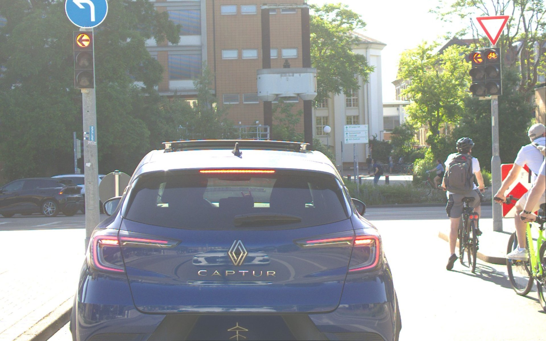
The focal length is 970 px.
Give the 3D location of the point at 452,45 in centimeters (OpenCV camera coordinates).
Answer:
(1307, -873, 7037)

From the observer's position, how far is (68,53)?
56468 mm

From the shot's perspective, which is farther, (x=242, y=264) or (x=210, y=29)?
(x=210, y=29)

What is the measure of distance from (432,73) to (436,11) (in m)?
8.37

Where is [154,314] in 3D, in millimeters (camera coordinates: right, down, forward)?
(-576, 721, 4794)

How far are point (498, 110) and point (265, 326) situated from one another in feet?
117

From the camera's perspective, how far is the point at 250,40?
79490mm

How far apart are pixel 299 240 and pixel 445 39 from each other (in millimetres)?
66763

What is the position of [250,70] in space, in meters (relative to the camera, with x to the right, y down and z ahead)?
(-1.67, -7.86, 79.52)

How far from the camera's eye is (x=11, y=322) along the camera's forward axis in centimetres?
825

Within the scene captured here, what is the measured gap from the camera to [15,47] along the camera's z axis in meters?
51.1

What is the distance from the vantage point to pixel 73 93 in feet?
173

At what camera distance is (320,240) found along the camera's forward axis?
4.94 meters

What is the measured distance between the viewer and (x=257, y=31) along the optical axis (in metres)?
79.5

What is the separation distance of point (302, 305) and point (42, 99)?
158ft

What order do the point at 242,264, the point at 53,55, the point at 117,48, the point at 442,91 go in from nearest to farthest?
the point at 242,264, the point at 53,55, the point at 117,48, the point at 442,91

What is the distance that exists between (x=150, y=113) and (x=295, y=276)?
5702 cm

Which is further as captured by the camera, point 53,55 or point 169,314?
point 53,55

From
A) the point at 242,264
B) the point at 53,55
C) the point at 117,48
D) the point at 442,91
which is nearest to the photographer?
the point at 242,264

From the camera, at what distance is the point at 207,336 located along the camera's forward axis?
4.84 m

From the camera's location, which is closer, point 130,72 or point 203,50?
point 130,72

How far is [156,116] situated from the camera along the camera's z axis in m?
62.1

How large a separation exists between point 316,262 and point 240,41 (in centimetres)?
7540
